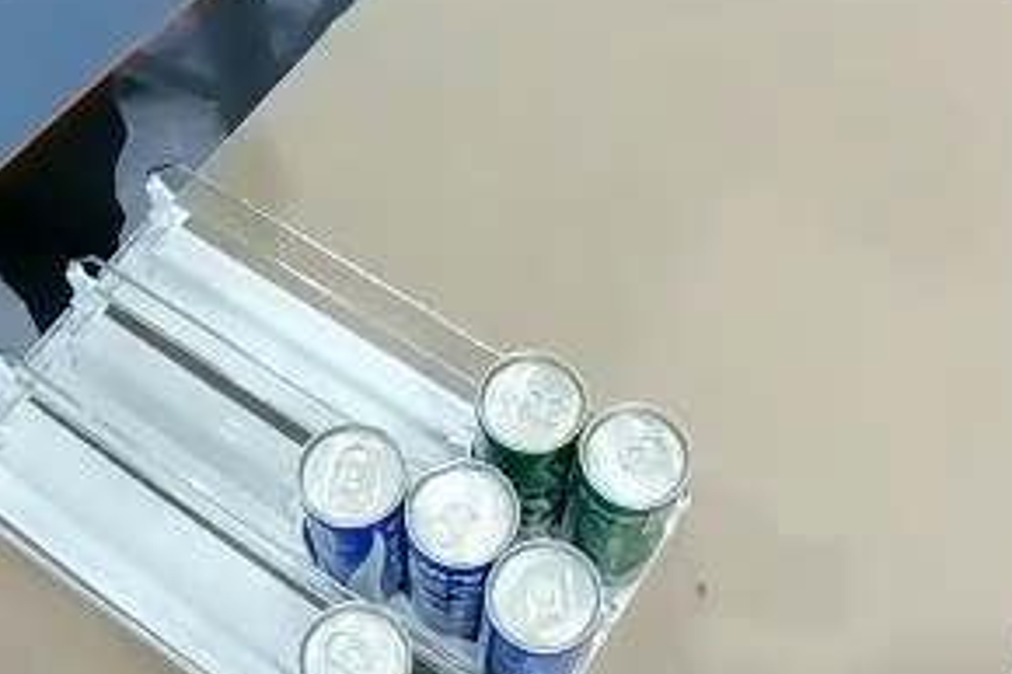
Depth-wise, which is further back, the blue-and-white can located at (354, 469) or the rack located at (130, 455)?
=> The rack
Looking at the picture, what's the actual width of the green can located at (633, 462)?
=> About 1.9 inches
Compute the depth of the green can located at (633, 462) in camera coordinates.
=> About 22.4 inches
